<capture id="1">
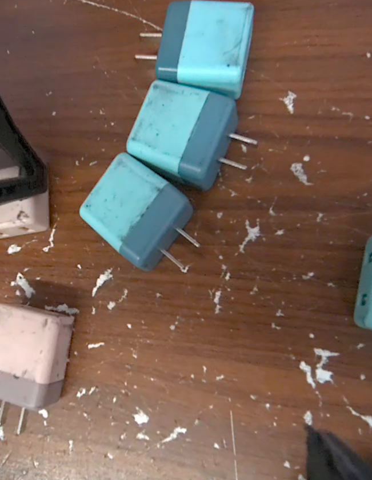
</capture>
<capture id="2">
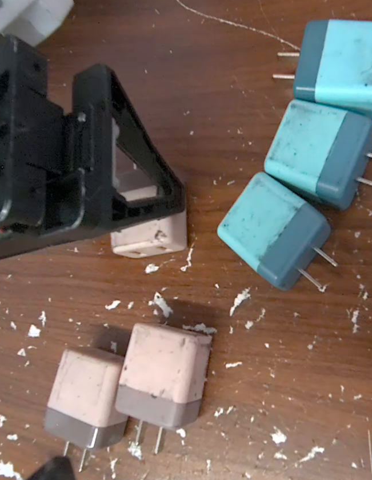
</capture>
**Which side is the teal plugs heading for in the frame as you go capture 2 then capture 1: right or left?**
left

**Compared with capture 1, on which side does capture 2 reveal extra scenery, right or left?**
left

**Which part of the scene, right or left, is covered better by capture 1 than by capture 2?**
right

